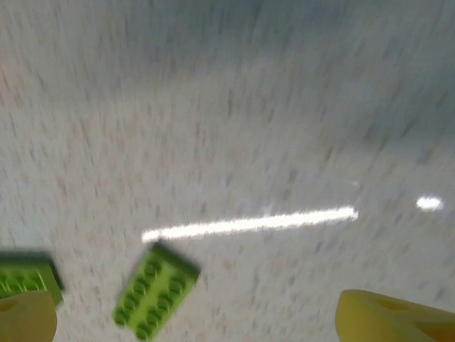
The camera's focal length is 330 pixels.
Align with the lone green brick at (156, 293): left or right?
left
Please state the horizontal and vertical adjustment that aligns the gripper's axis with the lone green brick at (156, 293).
0.8in left, 2.6in down
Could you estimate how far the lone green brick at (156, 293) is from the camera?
7.3in
